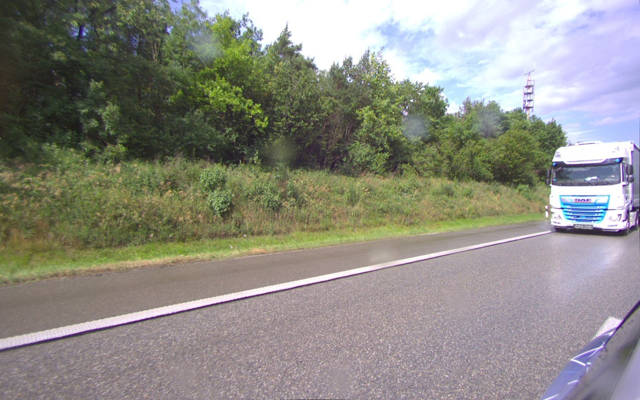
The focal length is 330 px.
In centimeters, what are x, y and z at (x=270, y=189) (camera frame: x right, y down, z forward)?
(-195, -26, 1438)

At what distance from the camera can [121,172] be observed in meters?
11.9

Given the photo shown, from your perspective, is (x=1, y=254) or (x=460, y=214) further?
(x=460, y=214)

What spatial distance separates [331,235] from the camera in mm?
13663

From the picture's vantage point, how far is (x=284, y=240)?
478 inches

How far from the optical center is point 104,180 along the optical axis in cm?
1073

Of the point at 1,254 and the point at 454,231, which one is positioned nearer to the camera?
the point at 1,254

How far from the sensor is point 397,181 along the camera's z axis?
23.9 metres

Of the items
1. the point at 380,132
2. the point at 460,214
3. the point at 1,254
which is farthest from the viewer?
the point at 380,132

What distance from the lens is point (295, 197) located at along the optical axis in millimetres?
14840

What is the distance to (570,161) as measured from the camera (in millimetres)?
14287

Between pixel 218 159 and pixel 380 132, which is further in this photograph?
pixel 380 132

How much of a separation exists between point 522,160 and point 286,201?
111 ft

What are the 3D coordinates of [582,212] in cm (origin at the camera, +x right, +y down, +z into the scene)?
(1136, 67, 1410)

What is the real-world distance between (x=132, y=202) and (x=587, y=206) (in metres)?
17.5

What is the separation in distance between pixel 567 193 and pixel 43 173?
20.0 metres

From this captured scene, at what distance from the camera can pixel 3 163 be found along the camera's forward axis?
31.6 ft

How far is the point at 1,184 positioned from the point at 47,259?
2.68 m

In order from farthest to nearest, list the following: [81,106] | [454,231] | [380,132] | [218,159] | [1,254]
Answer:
[380,132] > [218,159] > [454,231] > [81,106] > [1,254]

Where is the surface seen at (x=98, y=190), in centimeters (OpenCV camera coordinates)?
(-666, -17, 1014)

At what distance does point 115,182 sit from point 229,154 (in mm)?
8408

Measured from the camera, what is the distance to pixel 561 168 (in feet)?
48.4

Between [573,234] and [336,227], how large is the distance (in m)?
9.76
